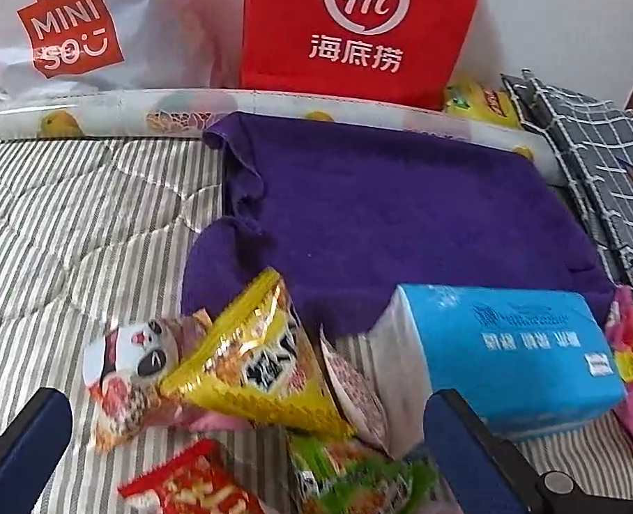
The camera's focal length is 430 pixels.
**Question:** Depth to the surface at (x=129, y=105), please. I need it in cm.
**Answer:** 35.0

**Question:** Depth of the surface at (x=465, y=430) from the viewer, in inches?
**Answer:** 3.5

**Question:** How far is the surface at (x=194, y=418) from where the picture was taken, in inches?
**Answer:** 7.8

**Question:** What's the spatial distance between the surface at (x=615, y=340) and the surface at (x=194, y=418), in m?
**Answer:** 0.312

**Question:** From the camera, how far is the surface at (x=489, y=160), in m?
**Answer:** 0.434

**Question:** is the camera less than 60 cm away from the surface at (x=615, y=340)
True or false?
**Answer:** true

